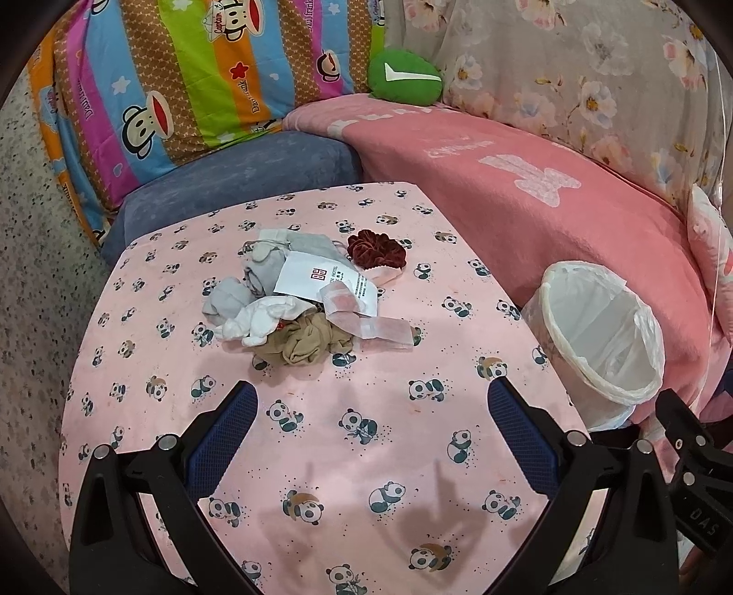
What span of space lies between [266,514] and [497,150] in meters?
0.849

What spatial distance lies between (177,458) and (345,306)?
8.31 inches

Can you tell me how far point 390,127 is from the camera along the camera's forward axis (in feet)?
2.319

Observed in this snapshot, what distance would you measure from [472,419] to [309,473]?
154 mm

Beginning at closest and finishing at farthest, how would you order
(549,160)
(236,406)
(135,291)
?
(236,406), (135,291), (549,160)

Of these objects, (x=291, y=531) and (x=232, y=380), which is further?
(x=232, y=380)

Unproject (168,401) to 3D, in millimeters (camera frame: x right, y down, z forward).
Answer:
(-224, 110, 234)

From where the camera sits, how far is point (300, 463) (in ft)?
0.680

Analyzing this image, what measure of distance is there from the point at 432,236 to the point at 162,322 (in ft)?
1.350

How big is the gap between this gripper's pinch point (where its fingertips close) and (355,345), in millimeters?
162

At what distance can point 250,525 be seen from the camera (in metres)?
0.164

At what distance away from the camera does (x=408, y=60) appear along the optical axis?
929 millimetres

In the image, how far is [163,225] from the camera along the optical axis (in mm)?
495

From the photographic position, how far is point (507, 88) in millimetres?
783

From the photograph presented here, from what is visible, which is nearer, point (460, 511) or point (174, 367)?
point (460, 511)

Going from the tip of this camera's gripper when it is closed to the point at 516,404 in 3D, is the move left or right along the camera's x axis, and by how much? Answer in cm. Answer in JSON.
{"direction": "right", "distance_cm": 5.1}

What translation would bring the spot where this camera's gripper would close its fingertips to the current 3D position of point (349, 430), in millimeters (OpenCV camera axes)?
(-20, 80, 101)

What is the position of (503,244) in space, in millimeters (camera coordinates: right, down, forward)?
(260, -111, 515)

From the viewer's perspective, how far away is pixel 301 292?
281mm

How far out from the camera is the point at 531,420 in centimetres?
7.7

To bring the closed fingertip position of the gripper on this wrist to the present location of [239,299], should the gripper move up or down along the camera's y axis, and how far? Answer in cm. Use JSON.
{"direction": "up", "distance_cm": 3.6}

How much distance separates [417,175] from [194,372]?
592mm

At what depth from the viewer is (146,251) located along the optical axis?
1.374 feet

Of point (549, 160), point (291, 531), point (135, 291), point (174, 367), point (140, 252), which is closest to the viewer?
point (291, 531)

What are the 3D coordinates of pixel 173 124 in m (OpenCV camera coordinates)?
(-0.633, -0.558, 0.595)

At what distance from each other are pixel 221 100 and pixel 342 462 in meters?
1.029

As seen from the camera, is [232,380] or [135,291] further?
[135,291]
